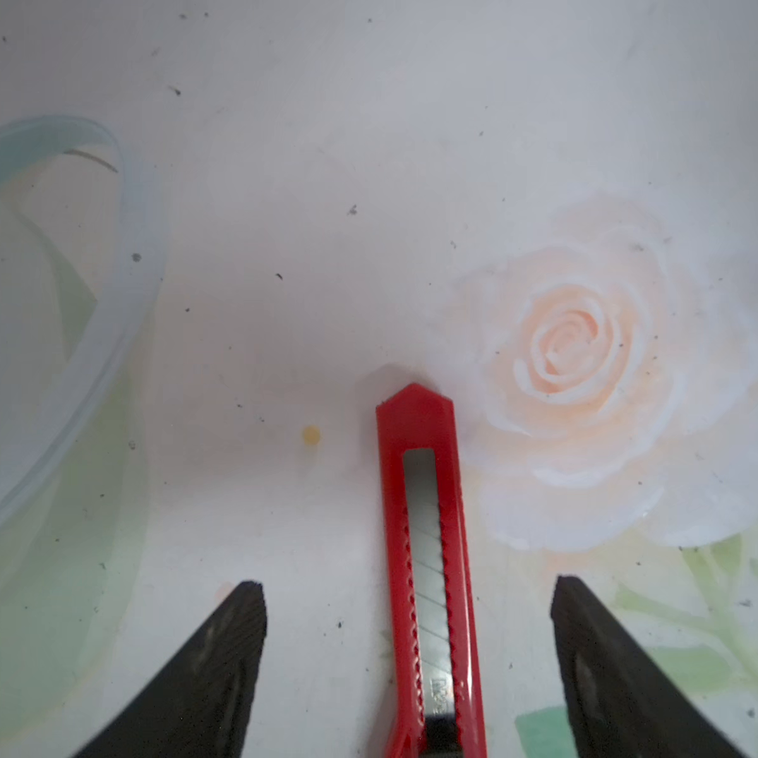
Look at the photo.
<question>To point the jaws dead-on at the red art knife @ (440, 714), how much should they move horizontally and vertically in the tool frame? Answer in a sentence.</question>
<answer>Move the gripper 0.3 in right and 2.6 in down.</answer>
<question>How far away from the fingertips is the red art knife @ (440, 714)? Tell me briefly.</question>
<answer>2.7 in away.</answer>
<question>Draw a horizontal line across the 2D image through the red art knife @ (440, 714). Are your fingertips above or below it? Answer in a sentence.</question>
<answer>In the 2D image, the fingertips are above the red art knife @ (440, 714).</answer>
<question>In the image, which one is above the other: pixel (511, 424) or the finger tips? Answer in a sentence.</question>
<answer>Pixel (511, 424) appears above the finger tips in the image.</answer>
